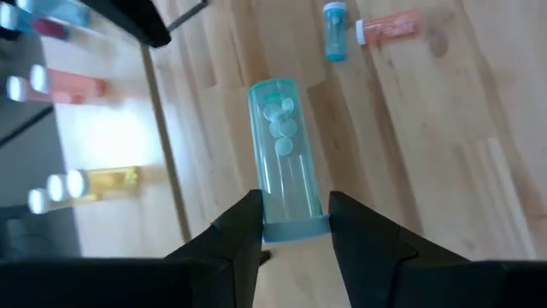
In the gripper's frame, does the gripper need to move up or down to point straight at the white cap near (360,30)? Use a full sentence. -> In the gripper's own frame, pointing straight at the white cap near (360,30) requires the gripper to move up.
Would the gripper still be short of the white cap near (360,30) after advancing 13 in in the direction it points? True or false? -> false
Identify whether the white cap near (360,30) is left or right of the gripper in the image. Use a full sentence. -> For alignment with the white cap near (360,30), the direction of travel is right.
